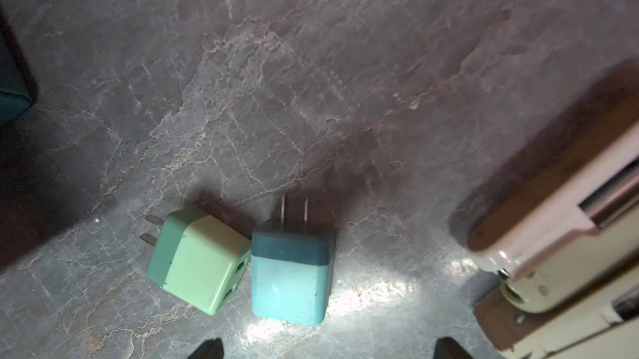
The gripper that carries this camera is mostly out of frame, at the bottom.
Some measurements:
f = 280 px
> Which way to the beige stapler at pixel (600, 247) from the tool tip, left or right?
Right
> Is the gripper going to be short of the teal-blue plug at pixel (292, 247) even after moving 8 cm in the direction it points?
No
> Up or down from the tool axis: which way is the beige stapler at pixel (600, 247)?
Up
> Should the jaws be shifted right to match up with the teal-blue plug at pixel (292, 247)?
No
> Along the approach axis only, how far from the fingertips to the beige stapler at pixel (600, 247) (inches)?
Approximately 1.2 in
